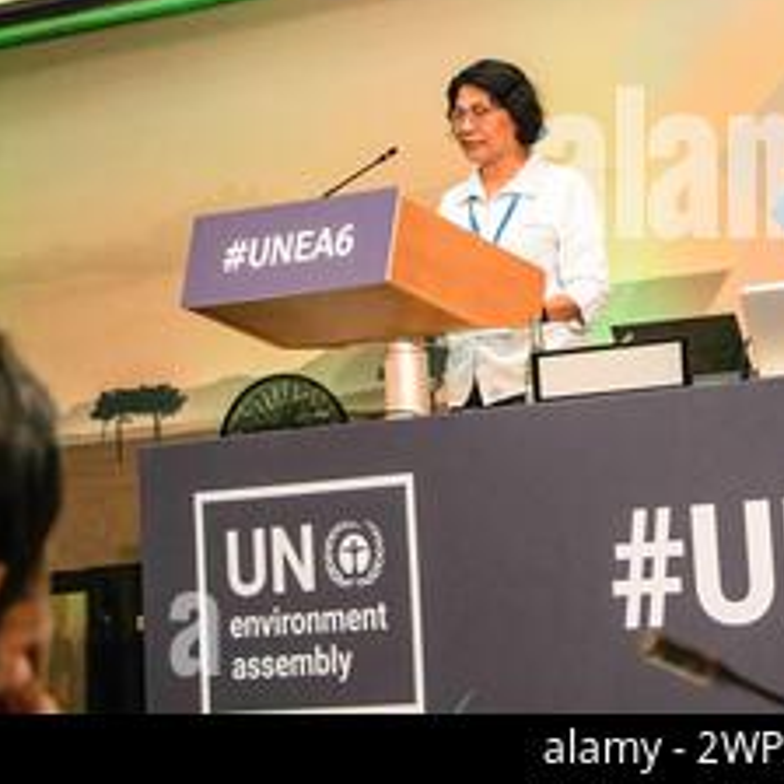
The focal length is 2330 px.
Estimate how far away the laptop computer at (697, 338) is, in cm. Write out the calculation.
Edge pixels: (614, 342), (740, 329)
Actual span ~ 21.7 cm
Span in pixels = sqrt((740 - 614)**2 + (342 - 329)**2) = 127 px
Depth = focal length * actual span / span in pixels = 2330 * 21.7 / 127 = 398.1 cm
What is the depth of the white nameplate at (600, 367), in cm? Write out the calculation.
Edge pixels: (531, 378), (686, 360)
Actual span ~ 24.0 cm
Span in pixels = sqrt((686 - 531)**2 + (378 - 360)**2) = 156 px
Depth = focal length * actual span / span in pixels = 2330 * 24.0 / 156 = 358.5 cm
